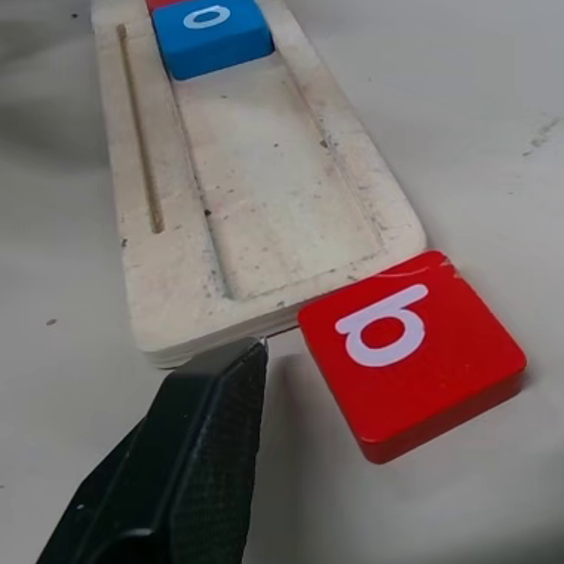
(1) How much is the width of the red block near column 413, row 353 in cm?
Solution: 3.1 cm
